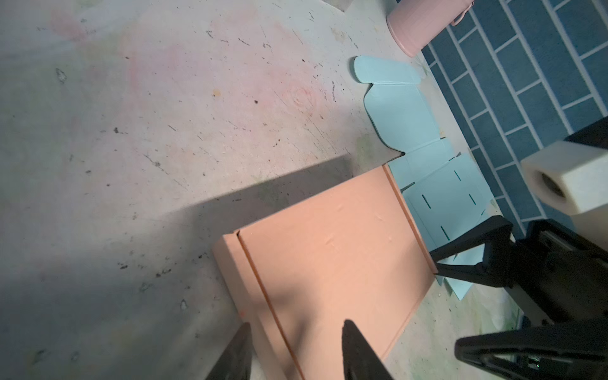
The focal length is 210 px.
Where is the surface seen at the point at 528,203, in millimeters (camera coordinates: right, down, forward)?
(535, -10, 490)

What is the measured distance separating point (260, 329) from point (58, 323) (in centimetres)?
8.9

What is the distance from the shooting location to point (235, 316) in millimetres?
131

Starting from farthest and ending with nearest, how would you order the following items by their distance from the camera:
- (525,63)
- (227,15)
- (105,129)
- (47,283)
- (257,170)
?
(525,63) > (227,15) > (257,170) > (105,129) > (47,283)

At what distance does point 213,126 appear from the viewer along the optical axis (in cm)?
15.9

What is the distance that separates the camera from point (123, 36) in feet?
0.471

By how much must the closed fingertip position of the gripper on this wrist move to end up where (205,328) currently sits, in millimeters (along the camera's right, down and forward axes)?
(-50, 13, 27)

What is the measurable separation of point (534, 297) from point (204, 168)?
0.886 ft

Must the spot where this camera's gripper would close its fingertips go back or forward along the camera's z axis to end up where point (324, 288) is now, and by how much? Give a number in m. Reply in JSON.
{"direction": "forward", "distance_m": 0.027}

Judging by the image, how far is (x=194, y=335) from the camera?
0.385 feet

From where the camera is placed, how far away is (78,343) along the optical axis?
0.311 feet

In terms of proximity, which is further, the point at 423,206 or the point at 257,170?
the point at 423,206

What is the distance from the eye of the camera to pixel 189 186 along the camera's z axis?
5.45 inches

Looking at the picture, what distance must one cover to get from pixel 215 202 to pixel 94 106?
83 mm

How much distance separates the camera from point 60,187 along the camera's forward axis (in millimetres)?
106

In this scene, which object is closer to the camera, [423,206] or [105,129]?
[105,129]

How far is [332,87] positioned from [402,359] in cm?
27.5

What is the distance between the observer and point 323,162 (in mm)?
211

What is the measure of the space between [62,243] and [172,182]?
5.6cm

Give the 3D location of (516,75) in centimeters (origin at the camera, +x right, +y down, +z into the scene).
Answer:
(45.7, -25.7, 44.3)

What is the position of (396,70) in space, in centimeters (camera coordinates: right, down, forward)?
(17.2, -21.7, 36.1)

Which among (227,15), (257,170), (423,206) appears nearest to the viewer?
(257,170)

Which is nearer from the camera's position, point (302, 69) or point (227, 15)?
point (227, 15)

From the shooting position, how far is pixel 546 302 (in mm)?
163

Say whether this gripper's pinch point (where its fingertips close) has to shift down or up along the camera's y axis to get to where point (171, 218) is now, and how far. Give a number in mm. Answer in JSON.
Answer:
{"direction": "up", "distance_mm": 45}

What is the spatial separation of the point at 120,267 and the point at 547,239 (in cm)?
29.4

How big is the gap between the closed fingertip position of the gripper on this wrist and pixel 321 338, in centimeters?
2.5
